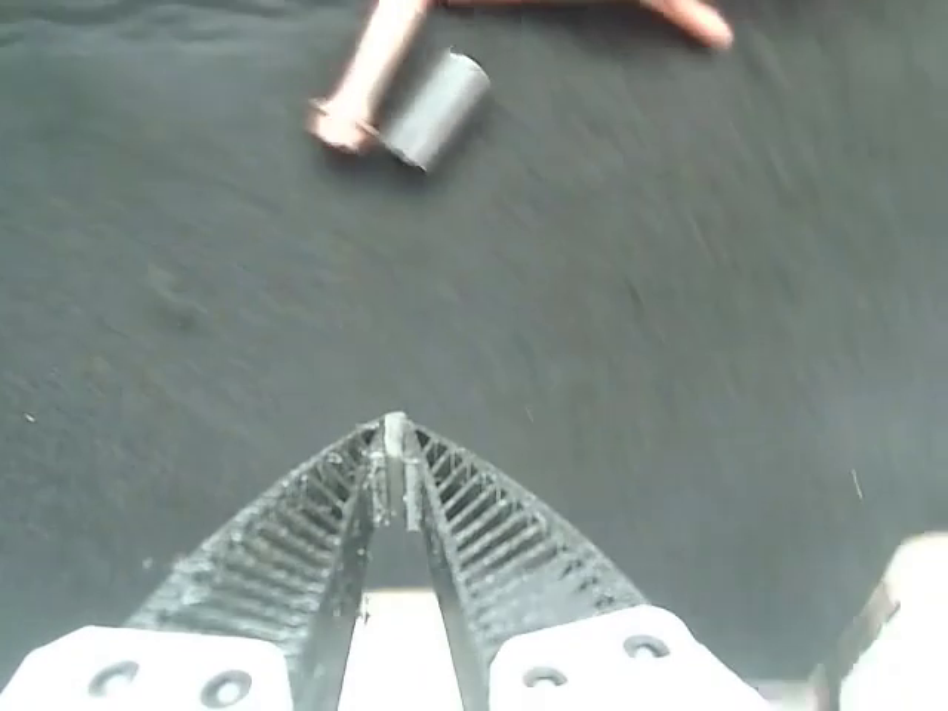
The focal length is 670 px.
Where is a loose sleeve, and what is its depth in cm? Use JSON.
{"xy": [439, 110], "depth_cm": 20.7}
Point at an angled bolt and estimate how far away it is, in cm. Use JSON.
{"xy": [365, 82], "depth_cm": 19.9}
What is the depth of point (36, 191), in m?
0.22
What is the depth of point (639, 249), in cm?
22.7
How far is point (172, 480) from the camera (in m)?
0.24
